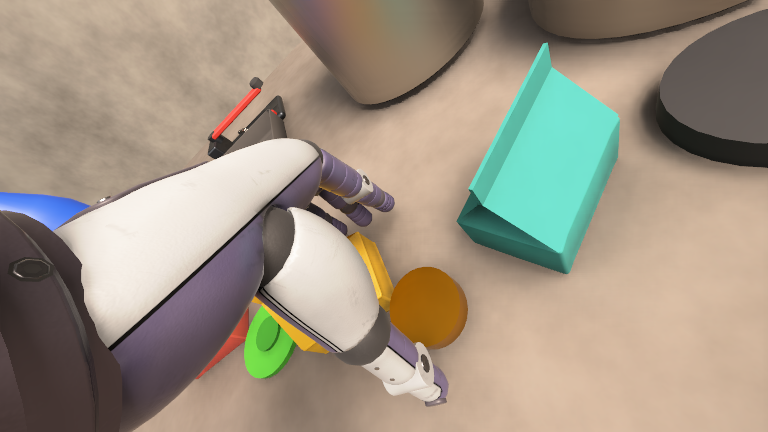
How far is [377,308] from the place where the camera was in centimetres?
10.2

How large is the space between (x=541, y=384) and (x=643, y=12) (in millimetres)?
242

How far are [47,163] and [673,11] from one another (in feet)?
5.97

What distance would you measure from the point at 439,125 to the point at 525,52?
0.10 m

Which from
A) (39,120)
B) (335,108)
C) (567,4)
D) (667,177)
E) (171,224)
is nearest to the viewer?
(171,224)

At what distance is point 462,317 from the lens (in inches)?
6.79

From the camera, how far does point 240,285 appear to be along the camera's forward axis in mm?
63

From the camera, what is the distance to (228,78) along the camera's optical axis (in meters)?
1.15

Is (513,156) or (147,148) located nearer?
(513,156)

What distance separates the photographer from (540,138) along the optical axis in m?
0.14

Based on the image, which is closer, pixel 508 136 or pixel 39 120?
pixel 508 136

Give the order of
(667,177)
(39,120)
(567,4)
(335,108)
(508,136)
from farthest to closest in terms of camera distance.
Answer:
(39,120) → (335,108) → (567,4) → (667,177) → (508,136)

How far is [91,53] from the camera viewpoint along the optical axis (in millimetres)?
966

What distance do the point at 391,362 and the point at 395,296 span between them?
0.296 ft

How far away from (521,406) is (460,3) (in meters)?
0.34

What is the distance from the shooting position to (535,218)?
0.434 ft

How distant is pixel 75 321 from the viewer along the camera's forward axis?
3.9cm

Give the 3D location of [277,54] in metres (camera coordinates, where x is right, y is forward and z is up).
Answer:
(-0.441, 1.151, 0.669)

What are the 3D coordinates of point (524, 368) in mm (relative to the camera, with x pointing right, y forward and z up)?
(76, 150, -82)

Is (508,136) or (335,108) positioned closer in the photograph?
(508,136)

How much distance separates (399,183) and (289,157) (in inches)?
6.93

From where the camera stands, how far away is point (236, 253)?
0.06 metres

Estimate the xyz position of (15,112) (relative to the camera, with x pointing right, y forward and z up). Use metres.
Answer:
(-1.323, 0.997, 0.372)
